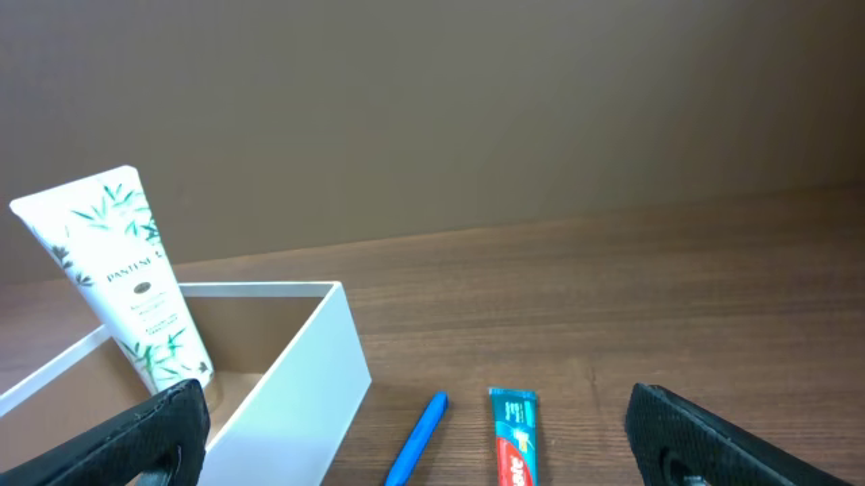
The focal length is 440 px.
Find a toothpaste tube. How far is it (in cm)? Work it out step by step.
Position in the image: (515, 402)
Edge pixels: (496, 437), (535, 436)
Size in pixels = sqrt((535 - 496)**2 + (437 - 436)**2) = 39 px
Actual size ~ 2.6 cm
Depth = focal length * actual size / size in pixels = 440 * 2.6 / 39 = 29.3 cm
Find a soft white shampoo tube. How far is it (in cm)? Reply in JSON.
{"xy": [88, 216], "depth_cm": 29.6}
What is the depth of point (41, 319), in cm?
61.2
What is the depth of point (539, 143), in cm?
56.2
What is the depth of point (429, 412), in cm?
31.9
